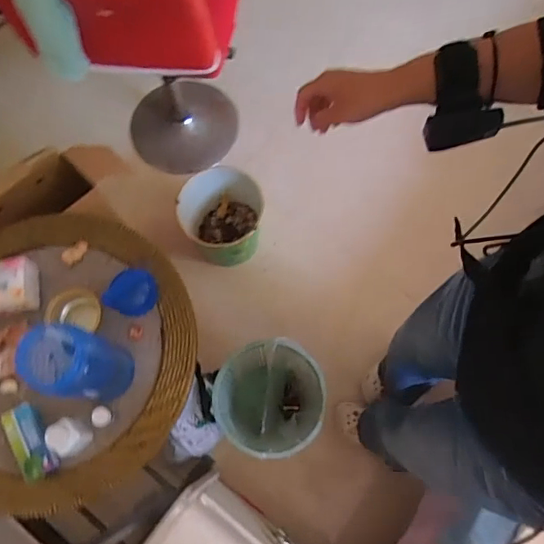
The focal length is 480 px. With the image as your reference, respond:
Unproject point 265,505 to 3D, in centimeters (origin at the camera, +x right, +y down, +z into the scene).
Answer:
(-2.6, 99.5, 206.1)

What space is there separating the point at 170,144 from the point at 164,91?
0.564 ft

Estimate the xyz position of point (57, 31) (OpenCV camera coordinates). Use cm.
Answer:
(-42.0, -47.1, 94.6)

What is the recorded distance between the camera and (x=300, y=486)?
6.983 feet

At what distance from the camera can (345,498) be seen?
7.058 ft

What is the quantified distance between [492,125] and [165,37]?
0.745 meters

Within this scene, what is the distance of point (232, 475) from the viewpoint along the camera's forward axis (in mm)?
2062

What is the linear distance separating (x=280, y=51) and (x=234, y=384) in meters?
1.208

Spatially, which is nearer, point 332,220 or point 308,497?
point 332,220

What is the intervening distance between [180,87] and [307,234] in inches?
25.71

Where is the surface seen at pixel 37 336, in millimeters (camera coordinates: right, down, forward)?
(-321, 89, 663)

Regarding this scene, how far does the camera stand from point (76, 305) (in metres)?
0.910

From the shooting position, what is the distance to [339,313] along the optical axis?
1596mm

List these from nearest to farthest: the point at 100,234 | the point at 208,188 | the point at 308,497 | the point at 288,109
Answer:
the point at 100,234
the point at 208,188
the point at 288,109
the point at 308,497

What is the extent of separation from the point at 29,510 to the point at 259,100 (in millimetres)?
1441

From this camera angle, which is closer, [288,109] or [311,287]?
[311,287]

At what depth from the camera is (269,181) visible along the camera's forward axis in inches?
61.57

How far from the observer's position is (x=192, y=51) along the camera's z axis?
1.029 metres

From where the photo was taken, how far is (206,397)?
4.086 feet

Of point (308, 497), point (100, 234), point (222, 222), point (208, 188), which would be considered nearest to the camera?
point (100, 234)

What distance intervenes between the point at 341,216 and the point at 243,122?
1.697 feet

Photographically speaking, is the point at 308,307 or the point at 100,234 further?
the point at 308,307

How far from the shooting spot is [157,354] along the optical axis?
0.918 m
